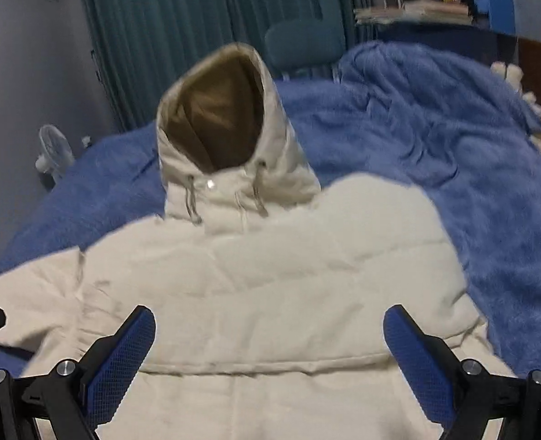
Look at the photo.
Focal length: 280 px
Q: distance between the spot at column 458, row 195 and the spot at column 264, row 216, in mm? About 329 mm.
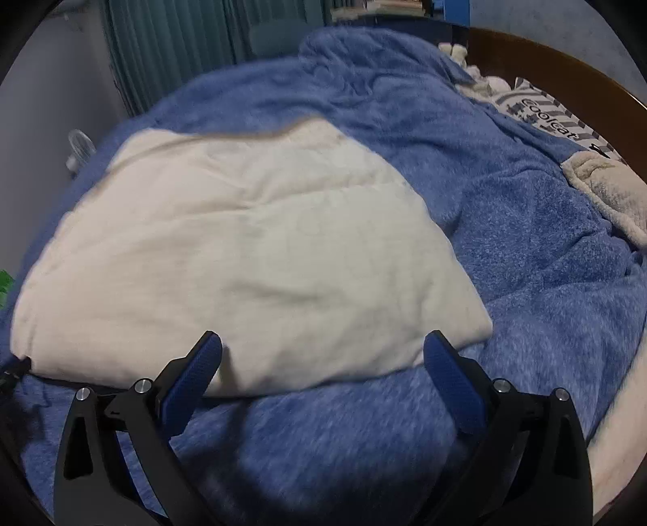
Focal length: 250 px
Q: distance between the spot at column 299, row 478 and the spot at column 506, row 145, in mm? About 402 mm.
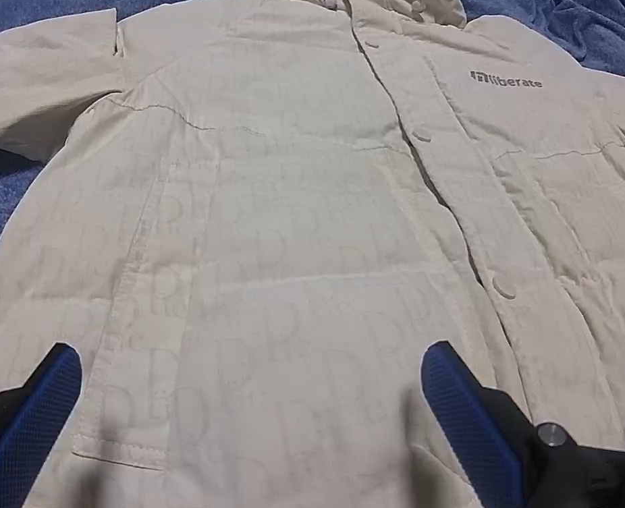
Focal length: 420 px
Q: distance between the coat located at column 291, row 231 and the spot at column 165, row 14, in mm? About 325 mm.
